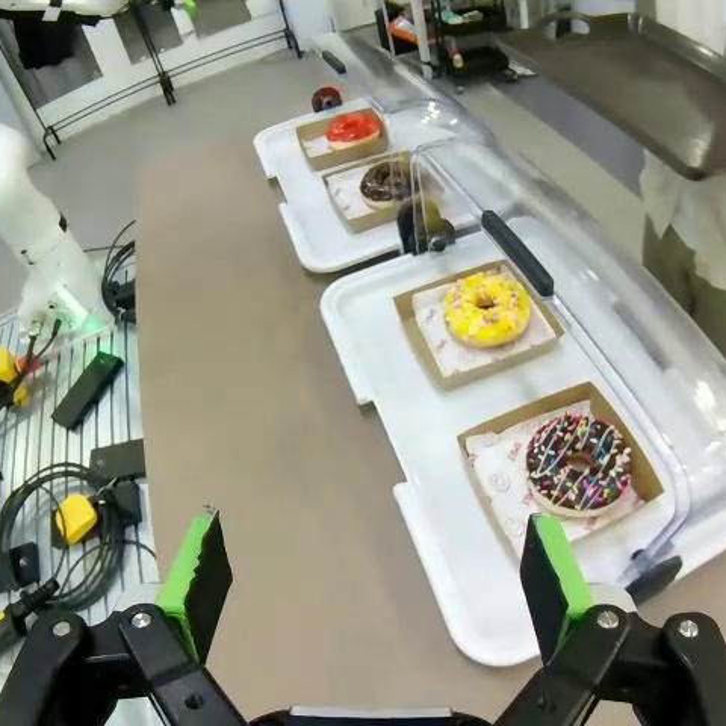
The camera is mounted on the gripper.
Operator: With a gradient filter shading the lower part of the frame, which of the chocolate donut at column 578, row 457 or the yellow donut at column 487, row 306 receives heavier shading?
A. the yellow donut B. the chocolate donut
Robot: B.
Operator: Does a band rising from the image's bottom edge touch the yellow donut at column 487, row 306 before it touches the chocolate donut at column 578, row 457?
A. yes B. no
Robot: B.
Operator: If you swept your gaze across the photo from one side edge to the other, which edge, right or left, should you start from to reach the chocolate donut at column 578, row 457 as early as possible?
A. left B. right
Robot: B.
